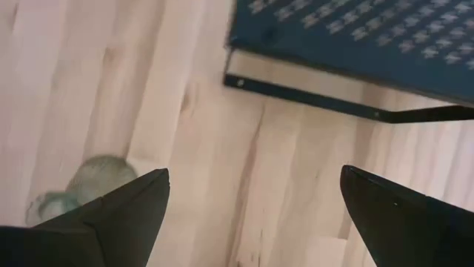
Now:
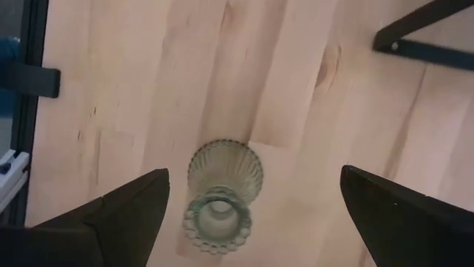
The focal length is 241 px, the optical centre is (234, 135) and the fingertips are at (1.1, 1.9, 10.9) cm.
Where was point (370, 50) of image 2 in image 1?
[222, 85]
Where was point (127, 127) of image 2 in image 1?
[19, 141]
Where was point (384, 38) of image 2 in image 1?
[231, 77]
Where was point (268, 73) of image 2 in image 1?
[142, 101]
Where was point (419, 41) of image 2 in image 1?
[258, 80]
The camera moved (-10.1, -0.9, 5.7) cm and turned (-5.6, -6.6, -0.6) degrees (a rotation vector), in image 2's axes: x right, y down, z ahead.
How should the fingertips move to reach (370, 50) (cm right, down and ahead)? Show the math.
Match in image 1: (222, 85)
Lens distortion: small
With the camera's turn undone = (222, 85) rotated by (5.6, 6.6, 0.6) degrees = (251, 60)
Shift in x = 251 − 370 = -119 px
Pixels from centre = 251 − 234 = 17 px
Depth = (focal length × move right − pixels from centre × move ahead) / shift = (241 × (-10.1) − 17 × 5.7) / (-119) = (-2434.1 − 96.9) / (-119) = -2531 / (-119) = 21.3 cm
Right of the camera ≈ 12.2 cm
Down from the camera ≈ -7.6 cm
From the fingertips = (right, down, depth) − fingertips = (12.2, -7.6, 21.3) − (1.1, 1.9, 10.9) = (11.1, -9.5, 10.4) cm
Is that point where the fingertips would close? no
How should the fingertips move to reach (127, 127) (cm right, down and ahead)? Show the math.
Match in image 1: (19, 141)
Lens distortion: small
With the camera's turn undone = (19, 141) rotated by (5.6, 6.6, 0.6) degrees = (64, 116)
Shift in x = 64 − 127 = -63 px
Pixels from centre = 64 − 234 = -170 px
Depth = (focal length × move right − pixels from centre × move ahead) / shift = (241 × (-10.1) − (-170) × 5.7) / (-63) = (-2434.1 − (-969)) / (-63) = -1465.1 / (-63) = 23.3 cm
Right of the camera = (x − centre x) × depth / focal length = (127 − 234) × 23.3 / 241 = -10.3 cm
Down from the camera = (y − centre y) × depth / focal length = (127 − 135) × 23.3 / 241 = -0.8 cm
From the fingertips = (right, down, depth) − fingertips = (-10.3, -0.8, 23.3) − (1.1, 1.9, 10.9) = (-11.4, -2.7, 12.4) cm
Is that point where the fingertips would close? no
